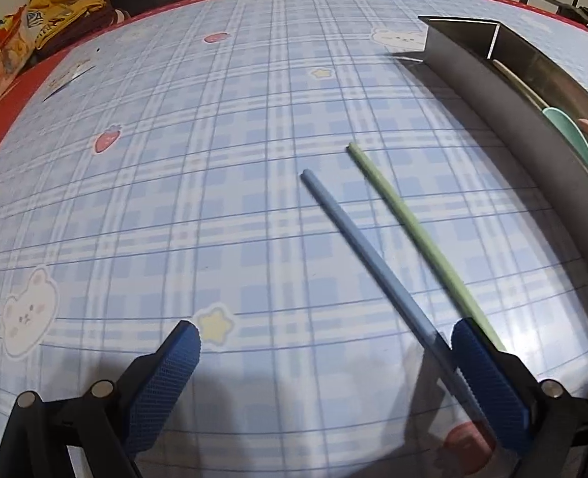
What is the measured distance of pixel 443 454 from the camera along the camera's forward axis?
91 millimetres

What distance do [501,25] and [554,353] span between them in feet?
0.898

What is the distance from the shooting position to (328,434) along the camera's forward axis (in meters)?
0.103

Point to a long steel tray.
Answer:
[565, 196]

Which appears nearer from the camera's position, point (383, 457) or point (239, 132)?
point (383, 457)

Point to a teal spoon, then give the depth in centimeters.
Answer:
(565, 125), 13.9 centimeters

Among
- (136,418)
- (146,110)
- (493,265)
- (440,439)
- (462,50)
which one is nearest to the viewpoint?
(136,418)

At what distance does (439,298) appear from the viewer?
0.124 m

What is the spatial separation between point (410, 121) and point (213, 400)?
0.621 ft

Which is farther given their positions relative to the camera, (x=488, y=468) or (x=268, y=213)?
(x=268, y=213)

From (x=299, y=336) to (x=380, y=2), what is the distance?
399 mm

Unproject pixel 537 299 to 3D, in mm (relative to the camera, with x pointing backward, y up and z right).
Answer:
(-116, -30, 117)

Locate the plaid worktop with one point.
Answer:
(183, 156)

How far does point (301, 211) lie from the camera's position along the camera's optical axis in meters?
0.154

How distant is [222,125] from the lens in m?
0.194

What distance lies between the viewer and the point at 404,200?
0.151 m

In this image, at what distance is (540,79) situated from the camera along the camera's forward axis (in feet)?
0.573

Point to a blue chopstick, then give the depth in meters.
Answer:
[366, 257], 0.138 meters

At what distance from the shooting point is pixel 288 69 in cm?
22.3

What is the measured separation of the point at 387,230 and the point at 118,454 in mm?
136

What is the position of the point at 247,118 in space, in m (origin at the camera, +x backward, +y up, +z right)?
(-0.195, 0.079, -0.032)

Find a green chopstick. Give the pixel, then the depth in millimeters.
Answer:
(422, 237), 138 millimeters
